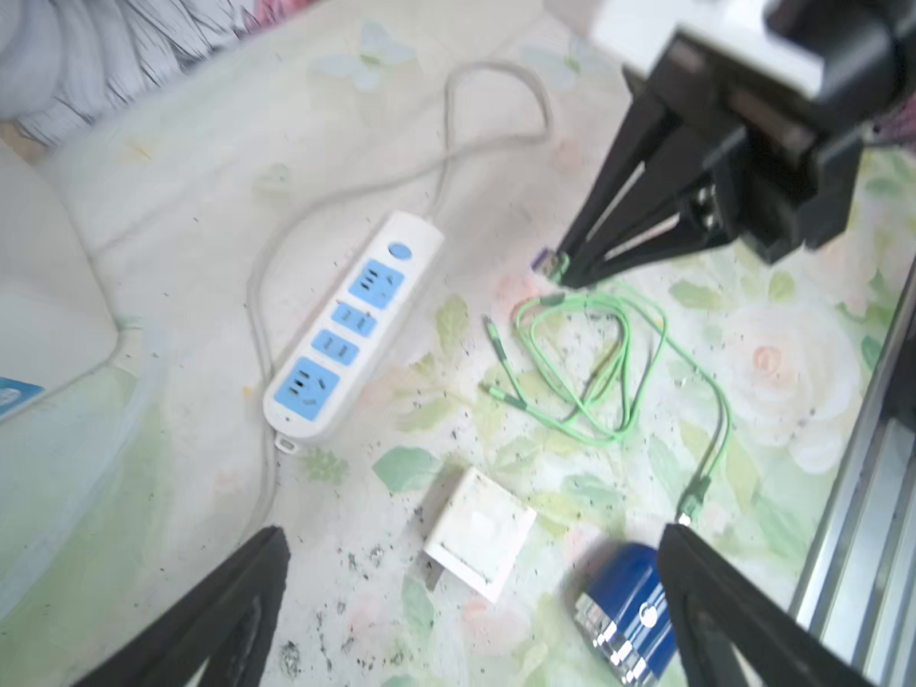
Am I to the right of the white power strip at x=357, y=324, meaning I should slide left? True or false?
true
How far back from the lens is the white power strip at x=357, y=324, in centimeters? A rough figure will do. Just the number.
29
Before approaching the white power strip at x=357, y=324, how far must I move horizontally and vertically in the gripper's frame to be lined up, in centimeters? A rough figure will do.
left: 9 / down: 4
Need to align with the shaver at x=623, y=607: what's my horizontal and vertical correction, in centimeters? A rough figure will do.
right: 9 / down: 15
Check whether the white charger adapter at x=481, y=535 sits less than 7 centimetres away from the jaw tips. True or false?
false
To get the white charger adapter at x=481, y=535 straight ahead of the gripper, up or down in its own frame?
down
